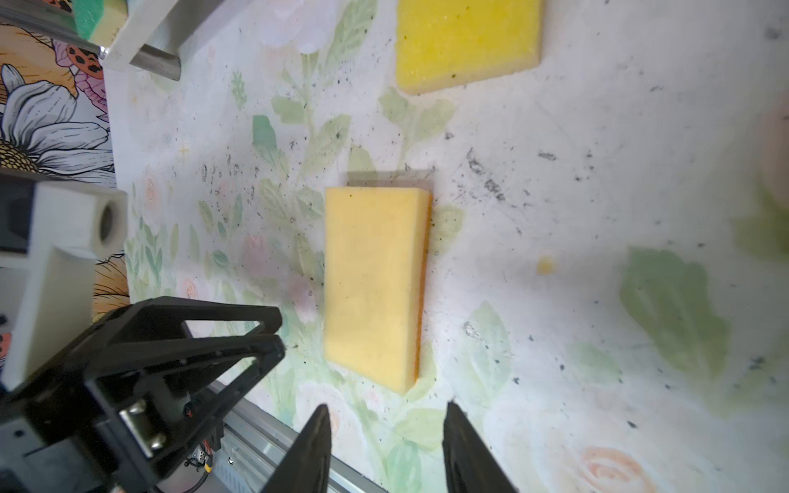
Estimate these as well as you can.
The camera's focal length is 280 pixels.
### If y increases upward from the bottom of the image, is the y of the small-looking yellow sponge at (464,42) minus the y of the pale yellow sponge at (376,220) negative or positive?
positive

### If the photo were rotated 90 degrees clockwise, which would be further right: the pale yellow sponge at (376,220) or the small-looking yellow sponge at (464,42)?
the small-looking yellow sponge

